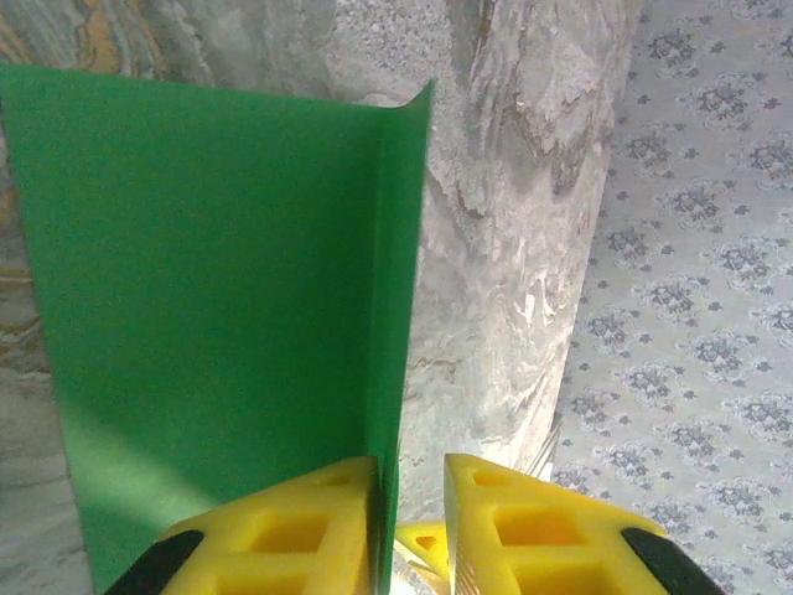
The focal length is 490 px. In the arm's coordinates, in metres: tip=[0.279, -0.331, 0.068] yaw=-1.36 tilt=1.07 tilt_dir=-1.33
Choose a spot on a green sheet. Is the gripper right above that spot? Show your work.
Green sheet: pixel (224, 236)
Spot straight below the gripper: (243, 412)
Offset right in the picture ≈ 0.003 m
Offset up in the picture ≈ 0.041 m
Picture right, in the arm's axes = (cos(yaw), sin(yaw)) = (cos(-1.36), sin(-1.36)) = (0.209, -0.978)
Picture up, in the arm's axes = (-sin(yaw), cos(yaw)) = (0.978, 0.209)
Move = offset right × picture right + offset up × picture up = 0.003 × (0.209, -0.978) + 0.041 × (0.978, 0.209) = (0.041, 0.006) m
New position = tip + move = (0.279, -0.331) + (0.041, 0.006) = (0.320, -0.325) m
Distance to move = √(0.041² + 0.006²) = 0.041 m
Lined up (within 0.02 m)? 0.041 ≥ 0.02, so no
